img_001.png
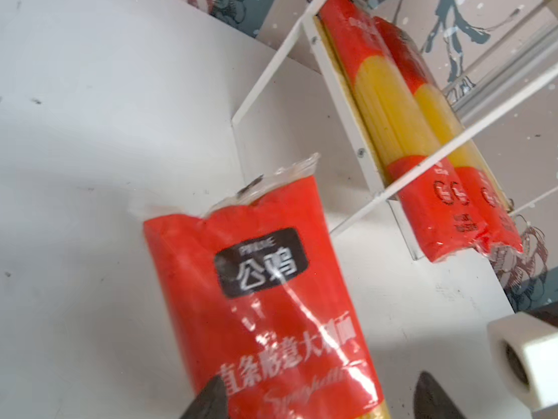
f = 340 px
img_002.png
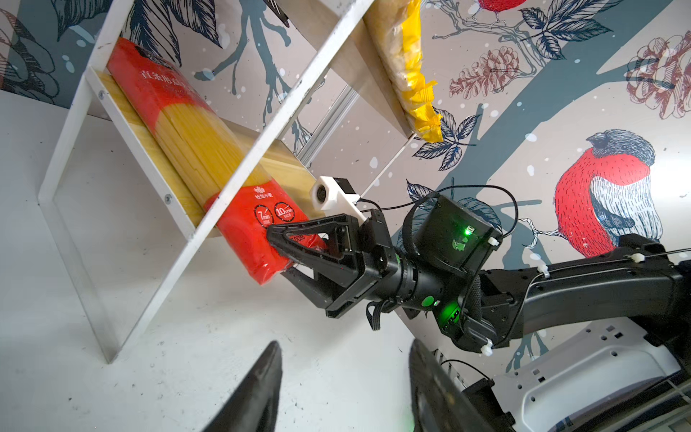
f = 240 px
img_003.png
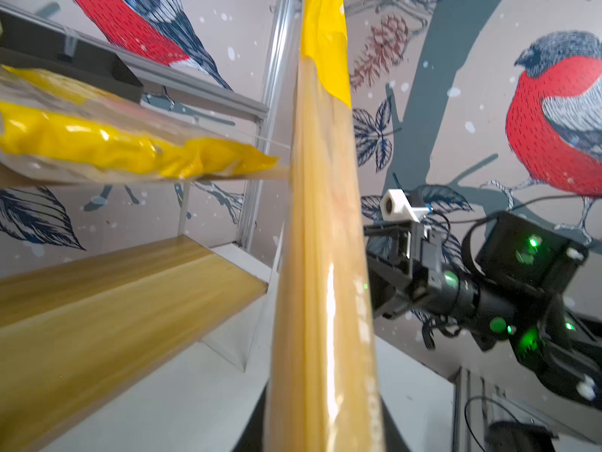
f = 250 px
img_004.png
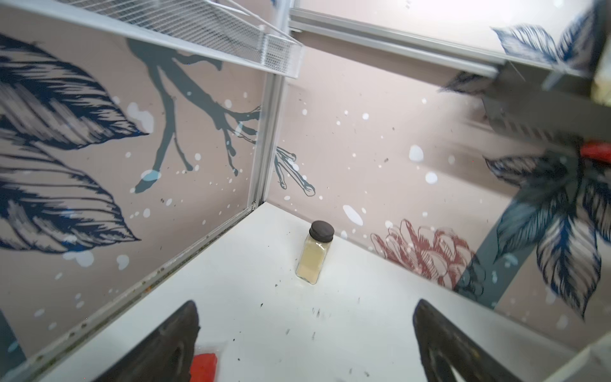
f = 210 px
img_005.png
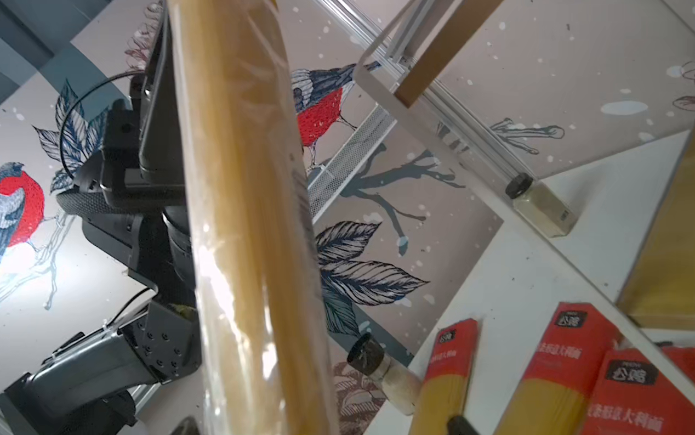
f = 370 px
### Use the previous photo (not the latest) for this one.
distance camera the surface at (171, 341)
7.6cm or so.

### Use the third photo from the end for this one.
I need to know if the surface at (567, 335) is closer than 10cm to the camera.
No

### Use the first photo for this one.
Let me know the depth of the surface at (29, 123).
Roughly 30.1cm.

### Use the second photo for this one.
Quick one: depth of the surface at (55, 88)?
It's roughly 40.0cm from the lens.

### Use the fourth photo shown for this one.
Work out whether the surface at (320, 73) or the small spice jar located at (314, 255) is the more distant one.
I'd go with the surface at (320, 73).

